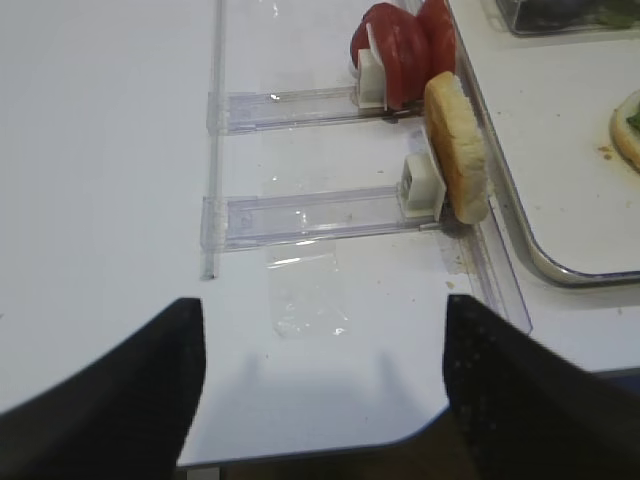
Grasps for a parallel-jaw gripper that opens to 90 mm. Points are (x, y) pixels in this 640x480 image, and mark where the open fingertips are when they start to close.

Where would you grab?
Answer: [[396, 161], [488, 132]]

